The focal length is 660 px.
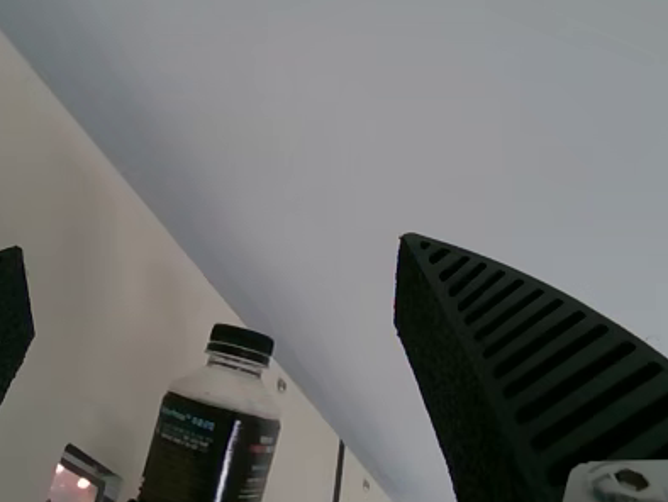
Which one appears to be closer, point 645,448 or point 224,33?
point 645,448

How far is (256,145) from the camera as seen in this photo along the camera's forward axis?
52.7 cm

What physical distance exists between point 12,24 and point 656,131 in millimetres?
466

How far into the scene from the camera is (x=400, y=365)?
749mm

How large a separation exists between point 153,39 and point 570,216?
14.03 inches

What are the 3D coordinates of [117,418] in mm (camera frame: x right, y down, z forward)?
(-155, 119, 461)

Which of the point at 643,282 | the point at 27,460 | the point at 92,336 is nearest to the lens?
the point at 27,460

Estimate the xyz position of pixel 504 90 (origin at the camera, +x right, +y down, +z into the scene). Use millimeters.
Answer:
(118, -112, 474)

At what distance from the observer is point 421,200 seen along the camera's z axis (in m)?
0.559

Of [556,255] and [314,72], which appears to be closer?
[314,72]

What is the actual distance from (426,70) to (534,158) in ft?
0.378

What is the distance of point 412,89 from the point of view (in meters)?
0.479

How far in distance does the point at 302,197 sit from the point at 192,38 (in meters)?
0.169

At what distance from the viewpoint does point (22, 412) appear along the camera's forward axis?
0.385 metres

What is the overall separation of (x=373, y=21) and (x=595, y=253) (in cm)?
28.9

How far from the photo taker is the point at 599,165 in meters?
0.516

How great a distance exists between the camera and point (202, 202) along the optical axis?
0.580 m

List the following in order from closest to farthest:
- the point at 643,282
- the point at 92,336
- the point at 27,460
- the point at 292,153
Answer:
the point at 27,460 < the point at 92,336 < the point at 292,153 < the point at 643,282

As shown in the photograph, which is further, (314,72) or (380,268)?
(380,268)

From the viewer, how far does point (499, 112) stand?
1.604 feet

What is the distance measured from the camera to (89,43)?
46.2 centimetres

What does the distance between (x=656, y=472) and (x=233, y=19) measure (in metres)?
0.423

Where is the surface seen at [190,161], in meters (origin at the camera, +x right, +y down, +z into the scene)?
(-0.120, -0.074, 0.544)
